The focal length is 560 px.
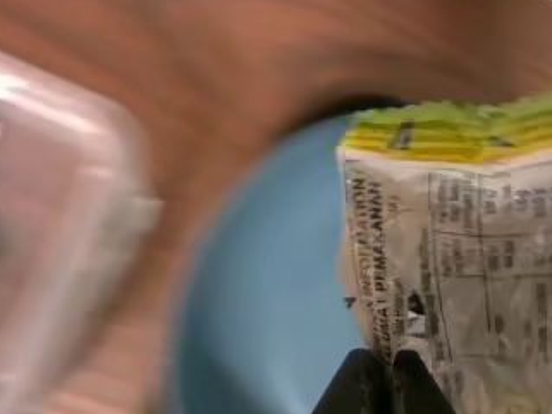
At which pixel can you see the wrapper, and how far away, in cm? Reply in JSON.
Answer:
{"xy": [528, 267], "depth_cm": 9.6}

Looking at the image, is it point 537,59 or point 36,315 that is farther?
point 537,59

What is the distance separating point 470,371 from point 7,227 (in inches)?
9.31

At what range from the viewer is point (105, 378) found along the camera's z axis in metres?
0.27

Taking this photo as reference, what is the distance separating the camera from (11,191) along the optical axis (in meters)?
0.28

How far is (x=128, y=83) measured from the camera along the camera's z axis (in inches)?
11.35

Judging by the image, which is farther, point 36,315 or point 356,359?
point 36,315

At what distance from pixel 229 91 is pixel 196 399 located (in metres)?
0.14

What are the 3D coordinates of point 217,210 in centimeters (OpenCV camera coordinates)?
(-2.7, 0.1, 28.1)

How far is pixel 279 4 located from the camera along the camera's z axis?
0.966 feet

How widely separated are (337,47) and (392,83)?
1.38 inches

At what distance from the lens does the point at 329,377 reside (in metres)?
0.27

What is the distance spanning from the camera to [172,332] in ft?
0.75

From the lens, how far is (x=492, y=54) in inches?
11.57

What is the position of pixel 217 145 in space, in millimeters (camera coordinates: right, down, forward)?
(-27, -31, 285)

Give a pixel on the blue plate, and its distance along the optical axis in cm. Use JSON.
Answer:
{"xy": [253, 370], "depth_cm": 26.8}

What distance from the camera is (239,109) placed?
288 mm

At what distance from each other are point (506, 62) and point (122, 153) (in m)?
0.21
